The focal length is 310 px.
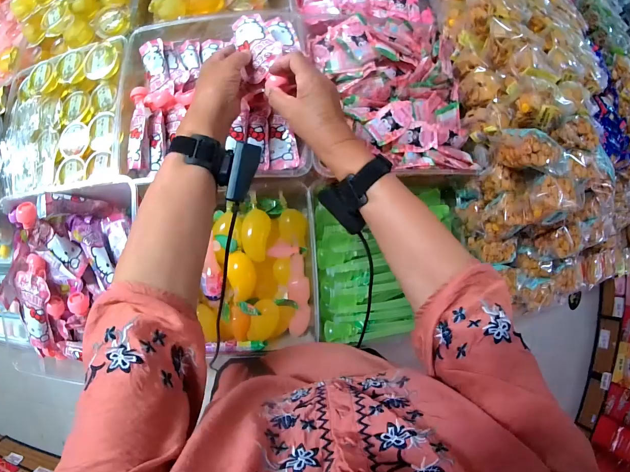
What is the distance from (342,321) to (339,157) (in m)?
0.314

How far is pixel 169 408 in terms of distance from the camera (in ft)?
0.622

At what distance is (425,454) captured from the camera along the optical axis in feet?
0.563

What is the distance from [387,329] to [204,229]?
413 mm

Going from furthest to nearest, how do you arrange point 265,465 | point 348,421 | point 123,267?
1. point 123,267
2. point 348,421
3. point 265,465

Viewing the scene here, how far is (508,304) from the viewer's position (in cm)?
28.4

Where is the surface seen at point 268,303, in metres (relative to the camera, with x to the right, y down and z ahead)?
(-0.079, 0.118, 0.533)

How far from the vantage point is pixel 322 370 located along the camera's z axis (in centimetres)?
39.5

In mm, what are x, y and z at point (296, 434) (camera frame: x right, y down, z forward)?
(-10, 164, 220)

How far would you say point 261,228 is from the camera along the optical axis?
0.533 meters

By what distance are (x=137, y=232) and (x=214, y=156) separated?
117 millimetres

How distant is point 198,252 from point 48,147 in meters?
0.398

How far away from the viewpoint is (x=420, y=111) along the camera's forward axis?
0.471m

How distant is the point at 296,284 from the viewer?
543mm

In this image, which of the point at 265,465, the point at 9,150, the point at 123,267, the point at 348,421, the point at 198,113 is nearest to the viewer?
the point at 265,465

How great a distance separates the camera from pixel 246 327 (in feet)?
1.726

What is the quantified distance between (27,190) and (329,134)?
20.37 inches

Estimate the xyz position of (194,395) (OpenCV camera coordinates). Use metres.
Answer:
(-0.105, 0.147, 0.242)

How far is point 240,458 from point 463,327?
0.217 m

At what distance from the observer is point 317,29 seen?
0.498 meters

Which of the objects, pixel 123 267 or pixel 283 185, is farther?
pixel 283 185

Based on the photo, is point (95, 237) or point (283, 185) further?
point (283, 185)

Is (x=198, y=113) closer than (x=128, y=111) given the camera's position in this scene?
Yes
